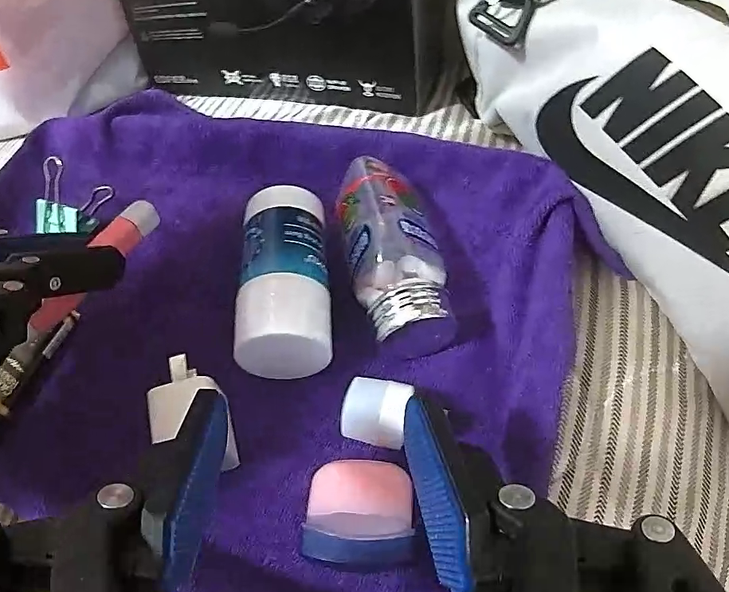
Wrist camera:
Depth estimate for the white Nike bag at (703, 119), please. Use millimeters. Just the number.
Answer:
129
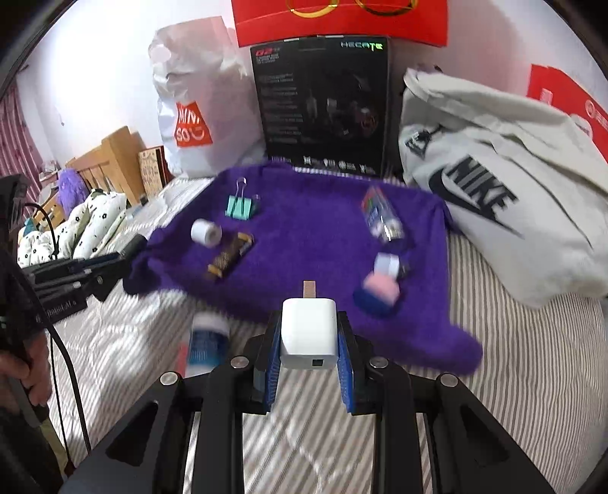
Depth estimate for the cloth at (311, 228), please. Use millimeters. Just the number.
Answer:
283
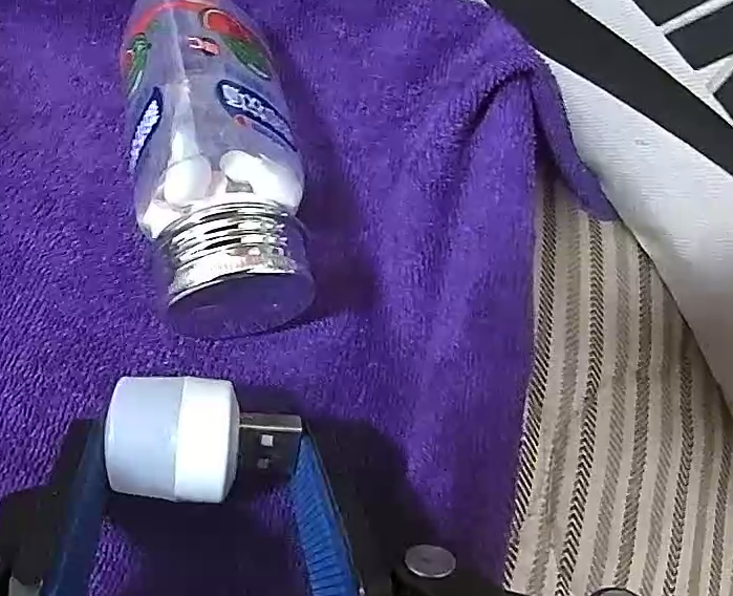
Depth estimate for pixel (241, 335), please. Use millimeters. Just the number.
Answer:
133
